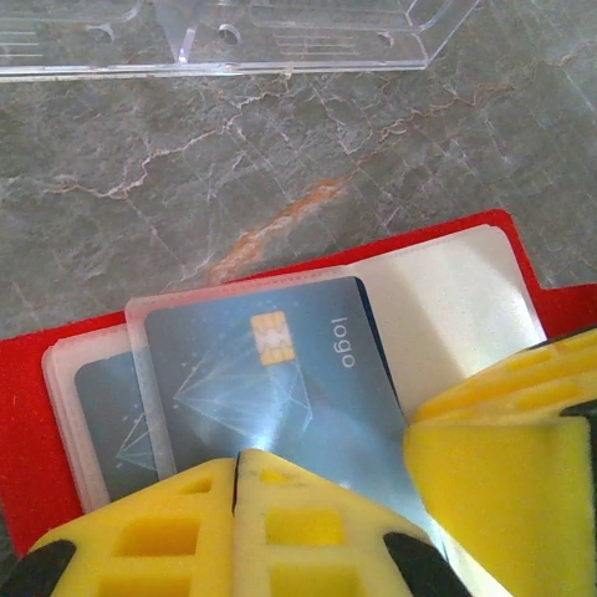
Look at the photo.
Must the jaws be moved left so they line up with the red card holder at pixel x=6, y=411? Yep.
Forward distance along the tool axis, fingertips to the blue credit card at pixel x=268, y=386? 0.6 in.
